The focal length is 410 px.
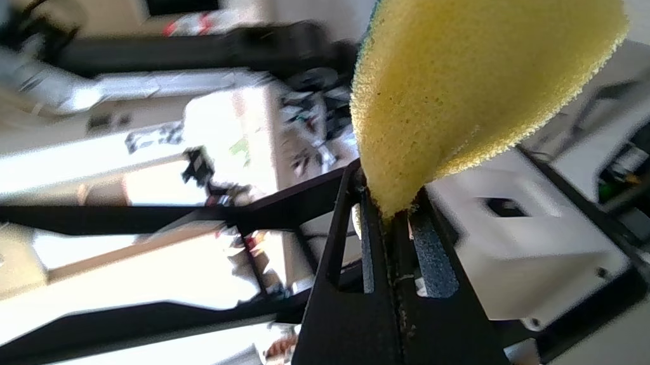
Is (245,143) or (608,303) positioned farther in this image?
(245,143)

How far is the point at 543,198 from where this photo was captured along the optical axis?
0.426 meters

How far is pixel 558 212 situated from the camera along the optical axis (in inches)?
16.04

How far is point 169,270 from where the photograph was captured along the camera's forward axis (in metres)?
3.822

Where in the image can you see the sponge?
[473, 66]

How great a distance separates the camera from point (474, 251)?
0.271 meters

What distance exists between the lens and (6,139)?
2.932m

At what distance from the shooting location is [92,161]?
313.0 centimetres

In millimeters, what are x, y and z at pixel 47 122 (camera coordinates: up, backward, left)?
(436, -3081, 2020)

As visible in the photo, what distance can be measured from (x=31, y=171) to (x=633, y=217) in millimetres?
3458

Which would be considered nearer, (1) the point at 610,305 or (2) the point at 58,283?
(1) the point at 610,305

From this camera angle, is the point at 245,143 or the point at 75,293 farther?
the point at 75,293

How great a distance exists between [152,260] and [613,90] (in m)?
3.772

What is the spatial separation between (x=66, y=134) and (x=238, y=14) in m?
2.337

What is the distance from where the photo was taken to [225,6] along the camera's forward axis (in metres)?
1.414

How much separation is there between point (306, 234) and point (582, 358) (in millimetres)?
335

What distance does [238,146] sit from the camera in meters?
1.754

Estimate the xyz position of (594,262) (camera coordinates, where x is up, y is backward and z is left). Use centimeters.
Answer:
(-7.9, -39.9, -26.9)
